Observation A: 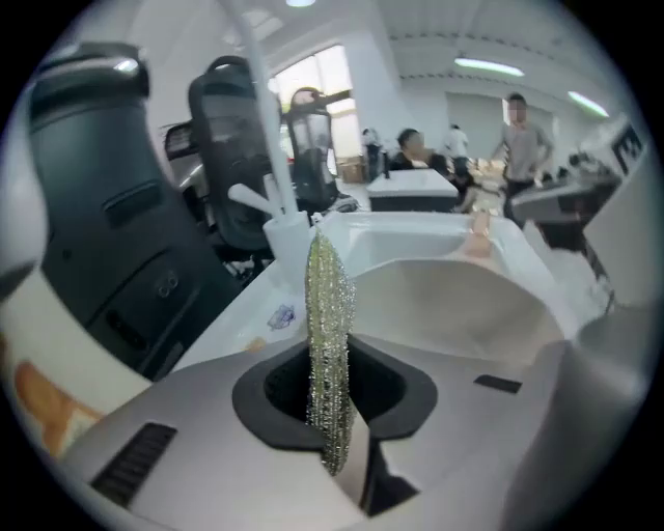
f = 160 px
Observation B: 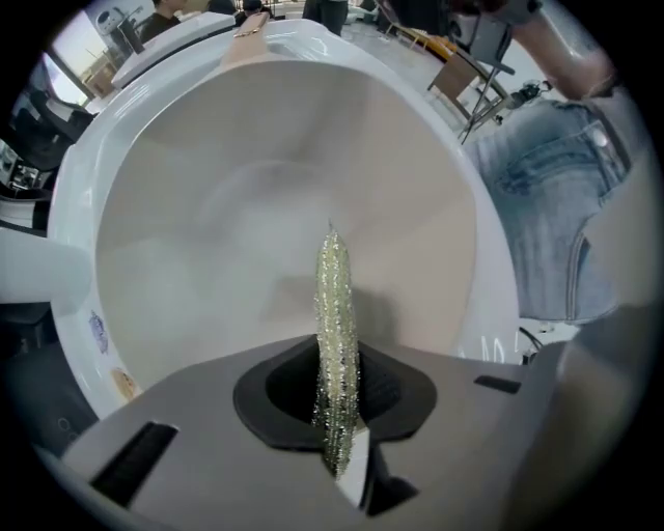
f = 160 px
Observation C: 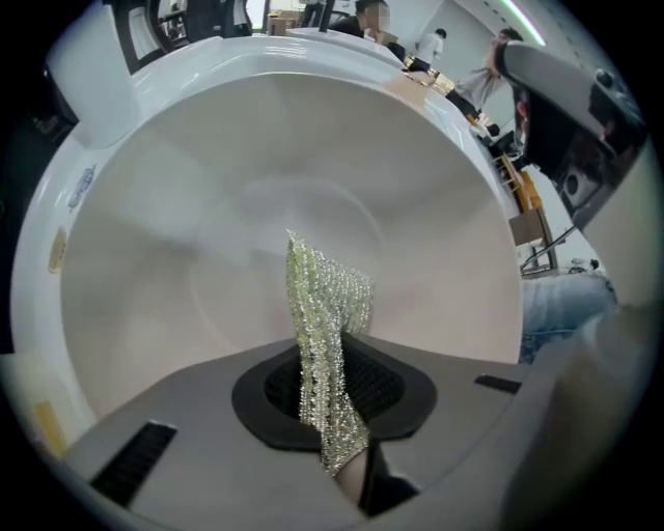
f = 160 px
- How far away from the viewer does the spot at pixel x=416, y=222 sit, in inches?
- 5.7in
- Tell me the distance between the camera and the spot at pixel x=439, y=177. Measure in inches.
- 4.6in
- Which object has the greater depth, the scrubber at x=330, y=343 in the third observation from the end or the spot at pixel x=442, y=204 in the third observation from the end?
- the spot at pixel x=442, y=204 in the third observation from the end
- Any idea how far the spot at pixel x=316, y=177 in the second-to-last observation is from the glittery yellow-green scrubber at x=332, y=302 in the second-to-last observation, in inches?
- 5.6in
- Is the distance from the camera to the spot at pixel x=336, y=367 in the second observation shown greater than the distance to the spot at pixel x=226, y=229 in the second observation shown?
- no
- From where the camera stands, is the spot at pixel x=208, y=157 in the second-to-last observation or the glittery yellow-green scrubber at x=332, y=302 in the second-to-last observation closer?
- the glittery yellow-green scrubber at x=332, y=302 in the second-to-last observation
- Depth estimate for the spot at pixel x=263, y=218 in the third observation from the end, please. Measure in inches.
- 22.8in
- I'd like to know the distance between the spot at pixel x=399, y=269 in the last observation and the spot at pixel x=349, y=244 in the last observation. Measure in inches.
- 2.3in
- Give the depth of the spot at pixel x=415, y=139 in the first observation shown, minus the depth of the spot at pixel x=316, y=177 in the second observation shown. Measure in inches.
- 40.2in
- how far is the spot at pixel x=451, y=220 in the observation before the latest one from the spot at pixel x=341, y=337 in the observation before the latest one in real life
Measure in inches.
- 6.6in
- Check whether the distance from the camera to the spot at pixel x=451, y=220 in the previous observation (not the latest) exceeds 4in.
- yes
